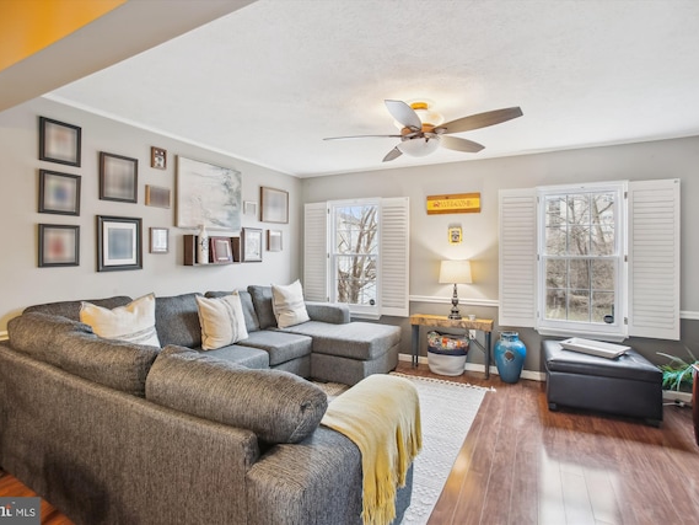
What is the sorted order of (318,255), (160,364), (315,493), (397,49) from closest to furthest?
(315,493) < (160,364) < (397,49) < (318,255)

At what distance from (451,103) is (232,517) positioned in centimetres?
283

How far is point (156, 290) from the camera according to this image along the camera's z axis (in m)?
3.55

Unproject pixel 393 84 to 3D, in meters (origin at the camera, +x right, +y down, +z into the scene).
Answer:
(0.30, -1.19, 2.53)

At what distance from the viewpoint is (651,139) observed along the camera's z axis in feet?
12.0

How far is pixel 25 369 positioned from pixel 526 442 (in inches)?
127

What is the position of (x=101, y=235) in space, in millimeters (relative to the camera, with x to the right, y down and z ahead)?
(-2010, -219, 3061)

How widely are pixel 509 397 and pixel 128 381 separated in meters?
3.33

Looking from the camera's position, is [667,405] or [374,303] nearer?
[667,405]

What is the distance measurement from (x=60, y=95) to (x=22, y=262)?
1.23 meters

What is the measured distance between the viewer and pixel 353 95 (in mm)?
2709

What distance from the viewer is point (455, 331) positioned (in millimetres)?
4611

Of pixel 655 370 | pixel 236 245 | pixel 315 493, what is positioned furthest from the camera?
pixel 236 245

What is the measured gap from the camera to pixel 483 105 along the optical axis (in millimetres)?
2871

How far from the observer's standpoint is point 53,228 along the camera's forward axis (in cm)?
277

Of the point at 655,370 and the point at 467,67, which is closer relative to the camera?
the point at 467,67

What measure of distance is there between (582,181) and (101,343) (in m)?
4.40

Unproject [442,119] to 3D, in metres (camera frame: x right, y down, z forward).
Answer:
(0.78, -1.19, 3.16)

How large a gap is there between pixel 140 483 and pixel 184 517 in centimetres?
27

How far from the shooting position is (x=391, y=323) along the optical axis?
4946mm

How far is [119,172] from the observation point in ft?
10.5

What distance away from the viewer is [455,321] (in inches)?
168

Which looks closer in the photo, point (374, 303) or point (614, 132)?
point (614, 132)
